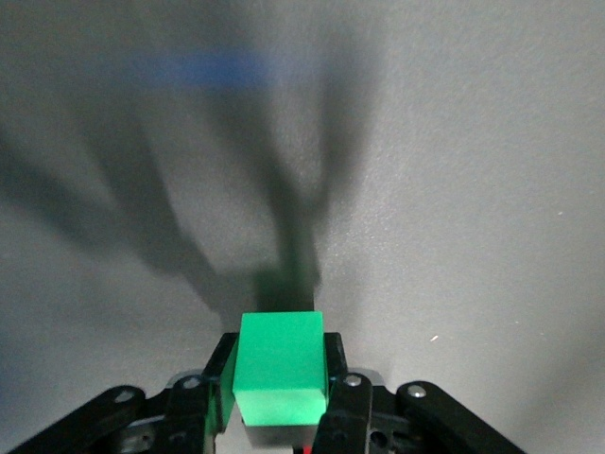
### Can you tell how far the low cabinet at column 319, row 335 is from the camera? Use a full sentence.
The camera can't see the low cabinet from here.

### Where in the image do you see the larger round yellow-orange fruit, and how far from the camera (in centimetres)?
I don't see the larger round yellow-orange fruit anywhere in the frame.

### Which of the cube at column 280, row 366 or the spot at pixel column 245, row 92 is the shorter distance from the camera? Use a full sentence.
Depth-wise, of the cube at column 280, row 366 and the spot at pixel column 245, row 92, the nearer is the spot at pixel column 245, row 92.

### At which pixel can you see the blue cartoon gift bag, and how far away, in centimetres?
No blue cartoon gift bag in view, so I can't say.

